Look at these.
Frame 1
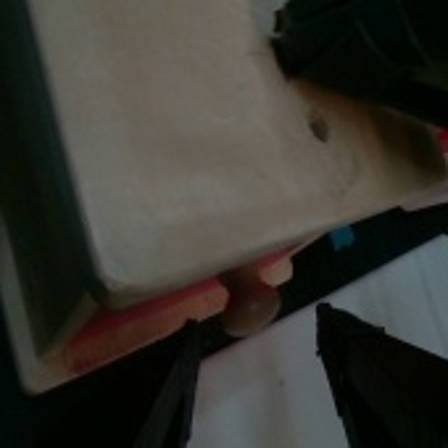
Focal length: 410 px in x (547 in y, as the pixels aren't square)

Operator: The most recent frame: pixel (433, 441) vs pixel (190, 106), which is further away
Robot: pixel (190, 106)
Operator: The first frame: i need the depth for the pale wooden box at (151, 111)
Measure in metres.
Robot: 0.109
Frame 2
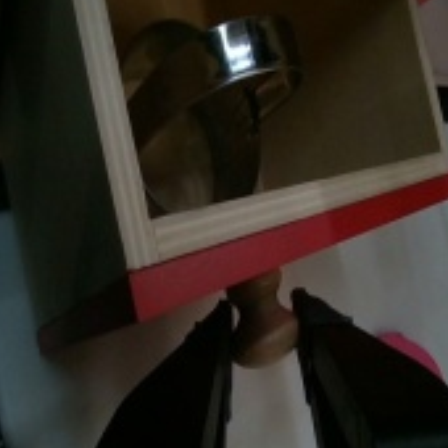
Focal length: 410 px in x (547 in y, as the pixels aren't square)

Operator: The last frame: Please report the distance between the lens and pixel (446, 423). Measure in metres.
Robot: 0.071
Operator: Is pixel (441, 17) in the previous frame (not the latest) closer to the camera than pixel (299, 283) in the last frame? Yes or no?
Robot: yes
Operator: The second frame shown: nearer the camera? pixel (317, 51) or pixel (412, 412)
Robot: pixel (412, 412)
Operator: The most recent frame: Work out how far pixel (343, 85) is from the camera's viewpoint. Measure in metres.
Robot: 0.178
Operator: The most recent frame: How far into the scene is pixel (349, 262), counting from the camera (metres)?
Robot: 0.247
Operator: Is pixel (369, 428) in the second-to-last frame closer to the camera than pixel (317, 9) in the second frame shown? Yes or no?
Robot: yes
